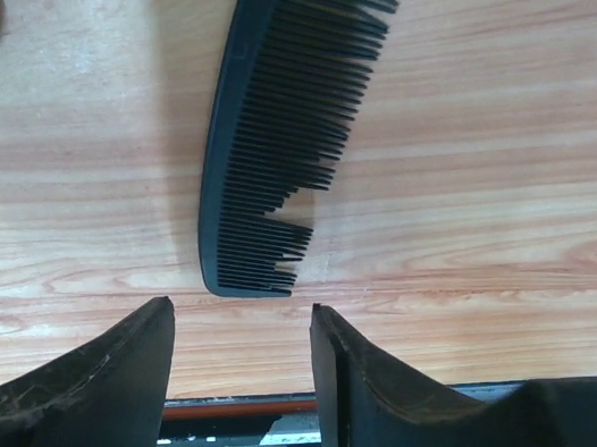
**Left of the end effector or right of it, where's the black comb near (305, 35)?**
Right.

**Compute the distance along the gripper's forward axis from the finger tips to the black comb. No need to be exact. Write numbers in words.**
Three centimetres.

